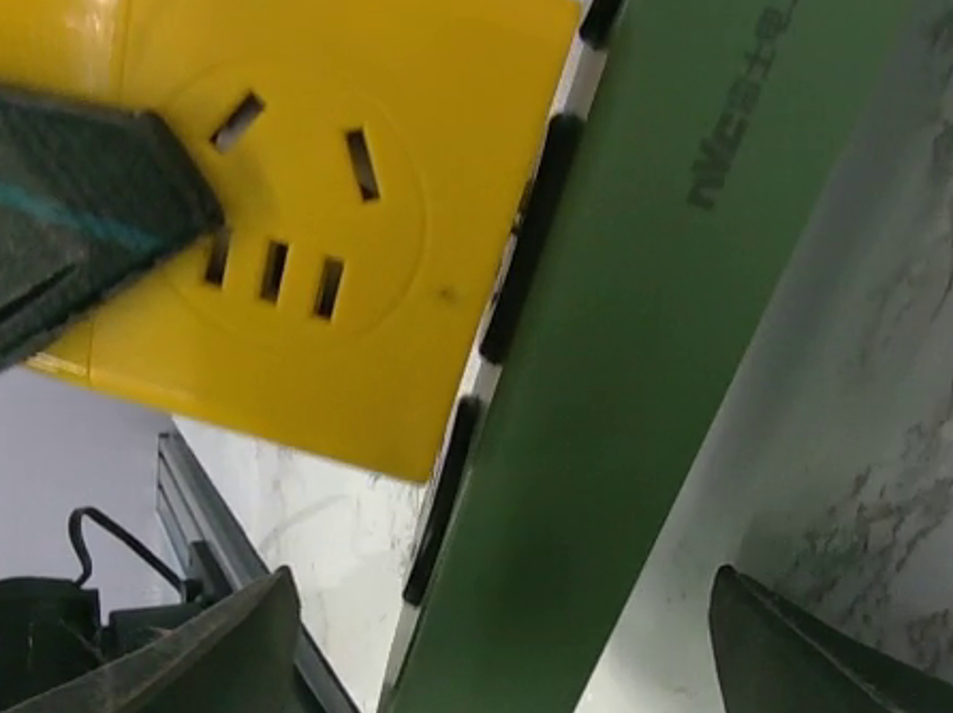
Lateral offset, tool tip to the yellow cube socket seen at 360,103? left by 0.6 inches
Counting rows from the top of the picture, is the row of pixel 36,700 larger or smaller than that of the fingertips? larger
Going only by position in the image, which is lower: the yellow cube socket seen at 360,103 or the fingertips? the fingertips
